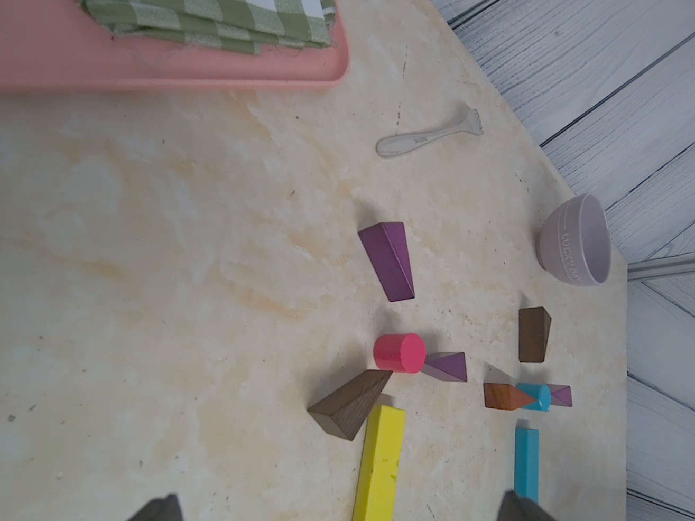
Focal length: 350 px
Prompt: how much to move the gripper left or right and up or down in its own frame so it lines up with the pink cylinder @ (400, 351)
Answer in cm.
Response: 5.4 centimetres right, then 6.3 centimetres down

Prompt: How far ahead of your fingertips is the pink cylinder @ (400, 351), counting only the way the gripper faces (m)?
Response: approximately 0.167 metres

